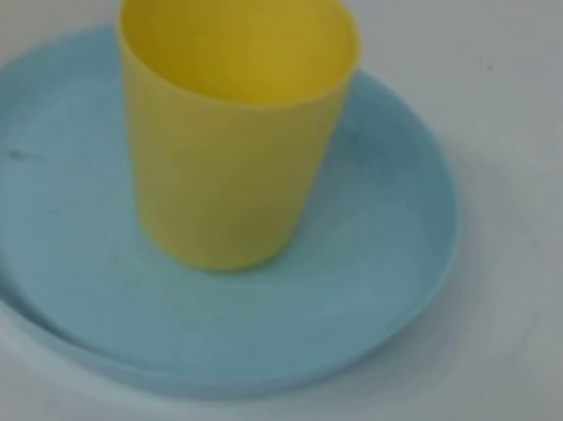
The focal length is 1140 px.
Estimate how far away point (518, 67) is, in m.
0.472
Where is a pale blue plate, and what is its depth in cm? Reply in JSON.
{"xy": [33, 167], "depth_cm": 40.0}
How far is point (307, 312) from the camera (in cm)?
37.5
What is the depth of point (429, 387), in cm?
36.2
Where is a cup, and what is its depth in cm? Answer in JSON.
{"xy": [238, 50], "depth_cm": 38.3}
